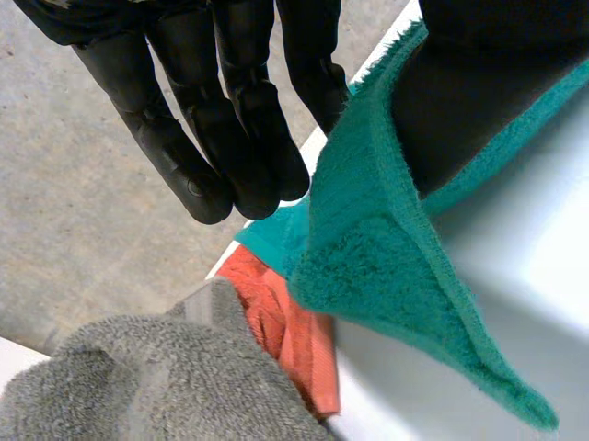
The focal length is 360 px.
Taking depth into account, the point at (x=37, y=40) and the point at (x=14, y=179) are 18 centimeters apart.
In camera coordinates, the point at (x=37, y=40) has a depth of 45 centimeters.
Between the point at (x=279, y=63) and the point at (x=53, y=105), the greater distance from the camera belongs to the point at (x=279, y=63).
Measured from the camera, the point at (x=99, y=141) is 50 centimeters away.
The estimated depth of the point at (x=14, y=179) from the camera is 47 centimeters.
